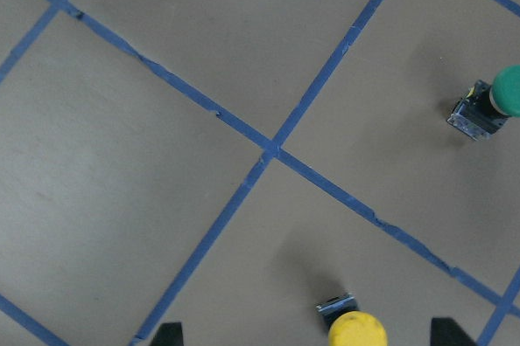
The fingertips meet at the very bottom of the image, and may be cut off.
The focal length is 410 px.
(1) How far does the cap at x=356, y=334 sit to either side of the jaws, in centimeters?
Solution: Right by 4.4 centimeters
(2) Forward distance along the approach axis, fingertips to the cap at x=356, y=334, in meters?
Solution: 0.110 meters
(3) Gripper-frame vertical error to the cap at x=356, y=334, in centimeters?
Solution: Down by 5.7 centimeters
